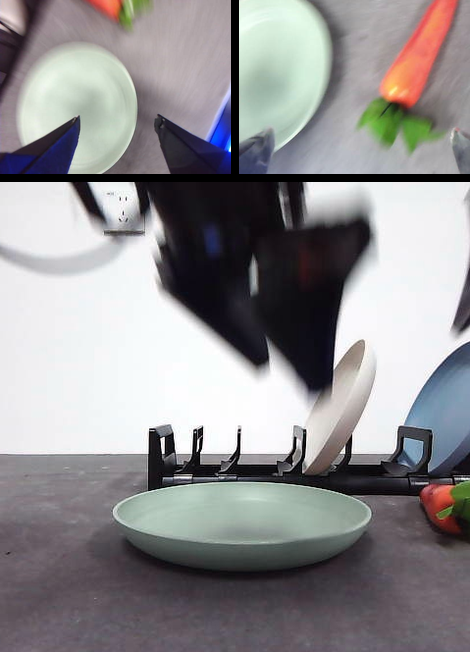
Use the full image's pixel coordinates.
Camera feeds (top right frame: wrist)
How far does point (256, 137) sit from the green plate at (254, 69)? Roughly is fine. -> 251 millimetres
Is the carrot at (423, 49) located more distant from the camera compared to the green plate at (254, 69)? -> Nope
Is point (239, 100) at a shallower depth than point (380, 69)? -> Nope
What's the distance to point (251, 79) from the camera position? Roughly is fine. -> 341 millimetres
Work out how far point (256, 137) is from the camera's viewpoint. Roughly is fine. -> 113 millimetres
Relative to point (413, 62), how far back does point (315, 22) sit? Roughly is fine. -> 71 millimetres
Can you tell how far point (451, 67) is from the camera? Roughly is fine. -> 264 millimetres
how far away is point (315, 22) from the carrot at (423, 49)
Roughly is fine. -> 140 millimetres
